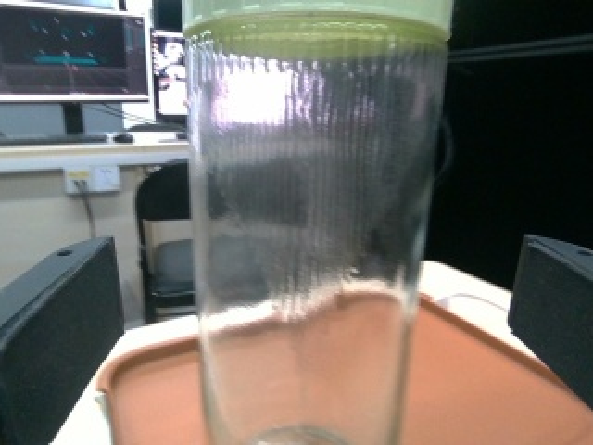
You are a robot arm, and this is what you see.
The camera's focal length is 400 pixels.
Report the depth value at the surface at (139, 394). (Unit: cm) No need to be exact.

23cm

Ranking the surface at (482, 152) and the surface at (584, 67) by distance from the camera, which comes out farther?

the surface at (482, 152)

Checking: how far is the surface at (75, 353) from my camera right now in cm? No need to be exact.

7cm

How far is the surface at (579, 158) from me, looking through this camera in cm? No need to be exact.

116cm

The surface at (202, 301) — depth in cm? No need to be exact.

12cm

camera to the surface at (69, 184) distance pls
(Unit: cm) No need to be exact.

125cm

